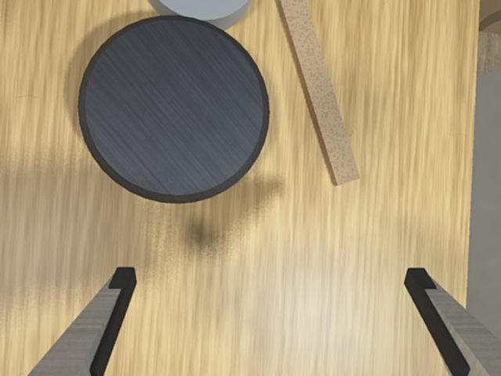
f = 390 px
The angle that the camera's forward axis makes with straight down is 10°.
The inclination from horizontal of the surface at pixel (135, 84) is 0°.
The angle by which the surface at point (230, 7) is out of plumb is 90°.
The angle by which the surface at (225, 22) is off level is 90°.
